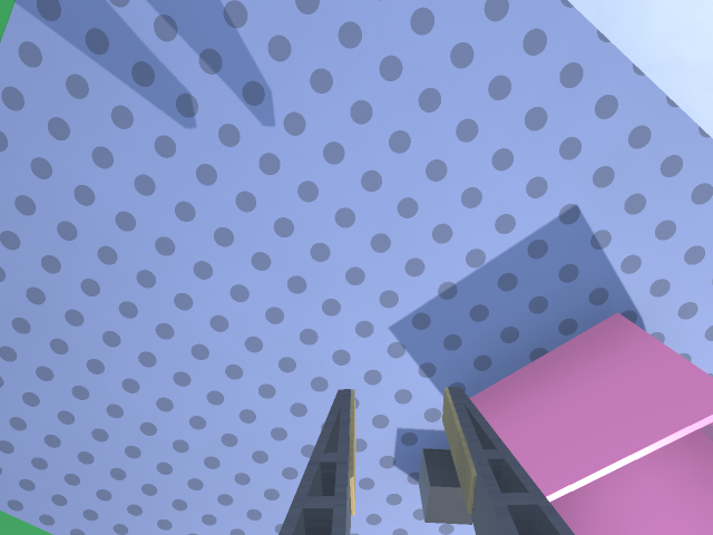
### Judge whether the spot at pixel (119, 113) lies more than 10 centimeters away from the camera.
yes

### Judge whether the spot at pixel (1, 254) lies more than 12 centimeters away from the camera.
yes

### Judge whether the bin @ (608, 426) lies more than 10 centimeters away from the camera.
yes

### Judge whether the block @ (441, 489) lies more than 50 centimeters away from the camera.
no

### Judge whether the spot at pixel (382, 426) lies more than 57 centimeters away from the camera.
no

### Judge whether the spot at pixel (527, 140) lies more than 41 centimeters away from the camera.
no

